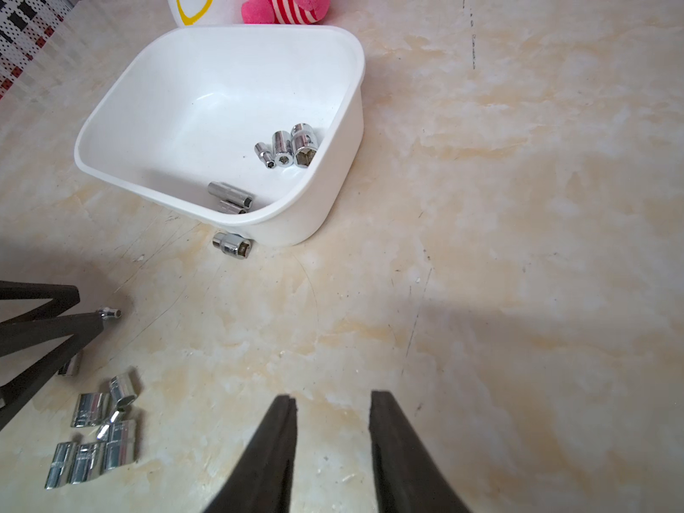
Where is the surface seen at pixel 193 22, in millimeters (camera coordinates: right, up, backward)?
(-163, 239, -303)

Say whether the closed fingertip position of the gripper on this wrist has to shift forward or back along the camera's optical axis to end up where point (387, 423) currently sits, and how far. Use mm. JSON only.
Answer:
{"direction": "back", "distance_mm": 17}

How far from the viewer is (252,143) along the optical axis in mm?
283

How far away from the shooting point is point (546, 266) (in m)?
0.188

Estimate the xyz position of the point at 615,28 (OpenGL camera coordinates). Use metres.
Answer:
(0.222, 0.173, -0.243)

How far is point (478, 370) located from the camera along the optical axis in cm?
17.5

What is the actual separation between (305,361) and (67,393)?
8.30 inches

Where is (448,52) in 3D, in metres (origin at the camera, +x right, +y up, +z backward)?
(0.100, 0.179, -0.274)

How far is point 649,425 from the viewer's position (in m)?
0.151

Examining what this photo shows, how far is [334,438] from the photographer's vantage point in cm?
17.7

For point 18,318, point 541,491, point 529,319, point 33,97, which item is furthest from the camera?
point 33,97

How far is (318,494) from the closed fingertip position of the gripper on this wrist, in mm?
107

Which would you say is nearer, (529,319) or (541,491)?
(541,491)

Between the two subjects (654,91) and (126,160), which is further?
(126,160)

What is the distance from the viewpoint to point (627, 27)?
24.2 centimetres

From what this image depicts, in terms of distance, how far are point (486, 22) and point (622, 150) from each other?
167mm

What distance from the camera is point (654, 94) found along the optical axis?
0.215 m

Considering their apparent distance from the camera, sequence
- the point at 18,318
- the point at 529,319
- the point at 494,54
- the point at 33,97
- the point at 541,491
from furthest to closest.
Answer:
the point at 33,97, the point at 494,54, the point at 18,318, the point at 529,319, the point at 541,491

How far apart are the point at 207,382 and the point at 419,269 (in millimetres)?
171

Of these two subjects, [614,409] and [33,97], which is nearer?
[614,409]

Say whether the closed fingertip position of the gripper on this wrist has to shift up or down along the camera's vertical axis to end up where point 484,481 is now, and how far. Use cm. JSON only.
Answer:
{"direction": "down", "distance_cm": 6.0}

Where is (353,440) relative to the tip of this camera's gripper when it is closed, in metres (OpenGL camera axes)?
(0.011, -0.053, -0.079)

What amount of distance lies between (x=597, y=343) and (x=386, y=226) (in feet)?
0.453

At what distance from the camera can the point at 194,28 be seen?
26.7 cm

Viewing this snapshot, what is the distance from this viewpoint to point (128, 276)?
0.261 metres

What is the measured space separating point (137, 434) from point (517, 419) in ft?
0.825

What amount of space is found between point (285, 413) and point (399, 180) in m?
0.192
